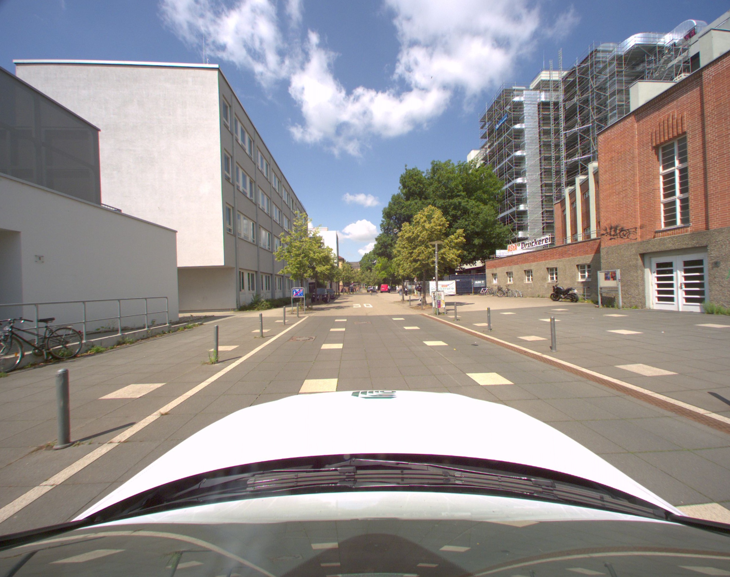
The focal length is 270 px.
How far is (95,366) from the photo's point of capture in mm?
5498

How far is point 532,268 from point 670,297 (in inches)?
507

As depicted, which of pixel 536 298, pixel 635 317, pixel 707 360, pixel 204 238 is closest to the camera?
pixel 707 360

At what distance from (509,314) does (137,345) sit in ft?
47.4

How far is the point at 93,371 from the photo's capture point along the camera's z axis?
5093 millimetres

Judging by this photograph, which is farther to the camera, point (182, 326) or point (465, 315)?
point (465, 315)

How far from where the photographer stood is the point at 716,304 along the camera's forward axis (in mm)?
9832

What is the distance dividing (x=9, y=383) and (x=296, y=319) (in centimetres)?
948

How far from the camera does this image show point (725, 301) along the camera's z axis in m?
9.65

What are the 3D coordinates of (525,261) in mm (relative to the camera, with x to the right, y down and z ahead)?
(14334, -2308, 25211)

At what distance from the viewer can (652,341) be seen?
6596 mm

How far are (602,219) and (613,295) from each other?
3900 millimetres

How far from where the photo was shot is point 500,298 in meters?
24.9

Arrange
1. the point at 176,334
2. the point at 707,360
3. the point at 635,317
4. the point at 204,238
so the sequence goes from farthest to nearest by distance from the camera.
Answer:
the point at 204,238 → the point at 635,317 → the point at 176,334 → the point at 707,360

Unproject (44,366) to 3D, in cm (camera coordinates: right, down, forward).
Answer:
(-645, 157, 542)

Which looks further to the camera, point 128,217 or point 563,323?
point 128,217

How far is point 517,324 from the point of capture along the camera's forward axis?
397 inches

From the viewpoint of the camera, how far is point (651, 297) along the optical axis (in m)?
12.3

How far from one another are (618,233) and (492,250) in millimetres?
23723

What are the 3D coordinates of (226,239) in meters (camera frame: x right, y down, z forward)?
(-9.62, -3.17, 18.35)

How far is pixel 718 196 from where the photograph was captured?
9745mm

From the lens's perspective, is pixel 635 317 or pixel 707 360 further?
pixel 635 317

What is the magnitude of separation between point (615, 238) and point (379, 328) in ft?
41.9
